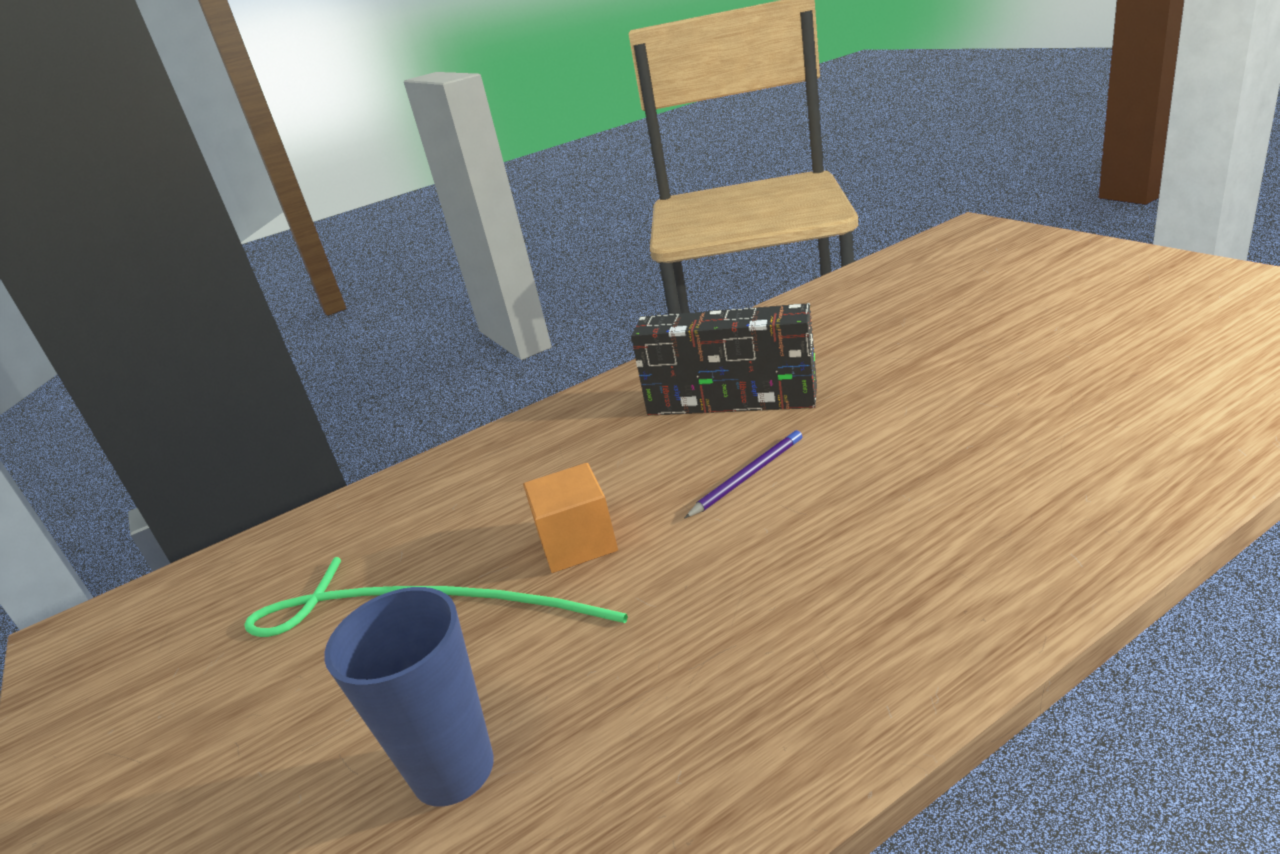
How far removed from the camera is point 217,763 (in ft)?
1.747

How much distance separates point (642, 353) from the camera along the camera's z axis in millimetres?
779

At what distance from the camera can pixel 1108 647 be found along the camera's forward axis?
50.4 cm

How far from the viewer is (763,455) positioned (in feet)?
2.304

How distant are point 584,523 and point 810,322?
0.952ft

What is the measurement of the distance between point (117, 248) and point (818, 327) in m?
1.148

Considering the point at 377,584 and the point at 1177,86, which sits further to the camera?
the point at 1177,86

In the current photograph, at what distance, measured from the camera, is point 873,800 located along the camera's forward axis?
0.429 m

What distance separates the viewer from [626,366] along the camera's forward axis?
919 mm

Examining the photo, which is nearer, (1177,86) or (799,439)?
(799,439)

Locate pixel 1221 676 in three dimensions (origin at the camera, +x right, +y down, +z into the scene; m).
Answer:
(0.815, 0.350, 1.174)

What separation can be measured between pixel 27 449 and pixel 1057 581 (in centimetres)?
306.5

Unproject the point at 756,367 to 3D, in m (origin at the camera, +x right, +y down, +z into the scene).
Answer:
(0.106, -0.054, 0.761)

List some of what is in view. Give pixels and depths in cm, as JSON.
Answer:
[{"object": "block", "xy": [571, 517], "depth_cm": 61.6}]

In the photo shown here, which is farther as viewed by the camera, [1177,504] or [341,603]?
[341,603]

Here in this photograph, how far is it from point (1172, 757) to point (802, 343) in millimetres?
819

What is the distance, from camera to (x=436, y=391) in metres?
2.468

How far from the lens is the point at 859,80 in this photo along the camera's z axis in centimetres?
533.1
